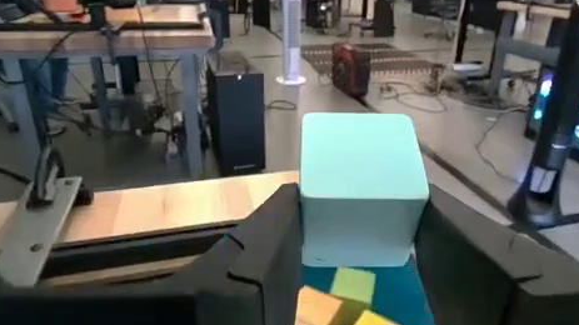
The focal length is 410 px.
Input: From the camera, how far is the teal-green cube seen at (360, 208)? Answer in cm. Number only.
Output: 10
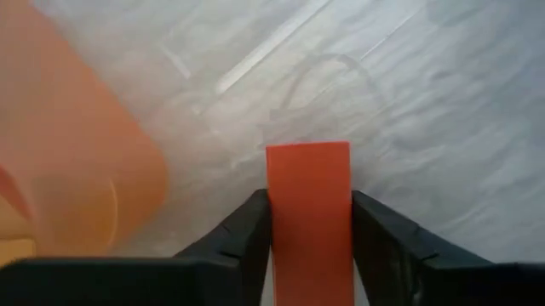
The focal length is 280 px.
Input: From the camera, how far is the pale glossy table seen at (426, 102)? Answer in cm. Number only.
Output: 10
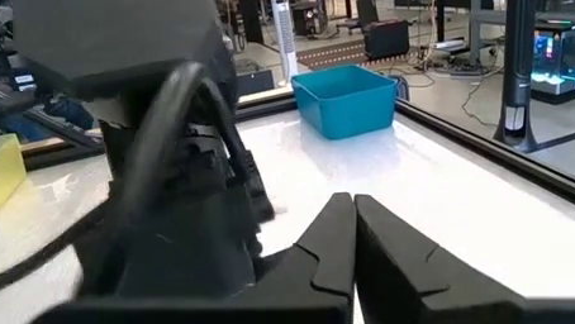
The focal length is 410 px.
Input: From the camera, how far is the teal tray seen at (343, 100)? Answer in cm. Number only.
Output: 59
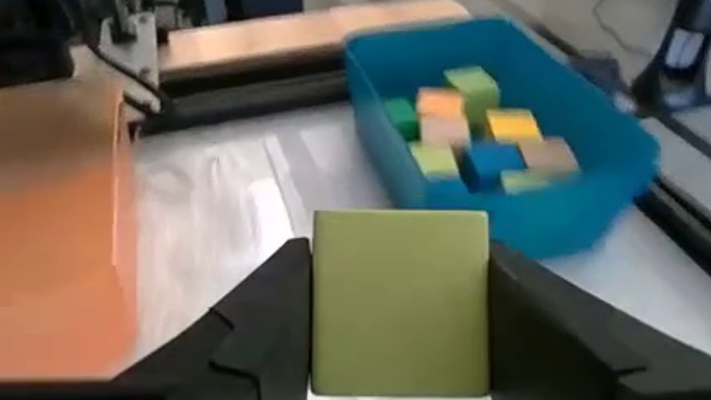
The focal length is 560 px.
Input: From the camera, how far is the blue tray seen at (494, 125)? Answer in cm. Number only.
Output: 36
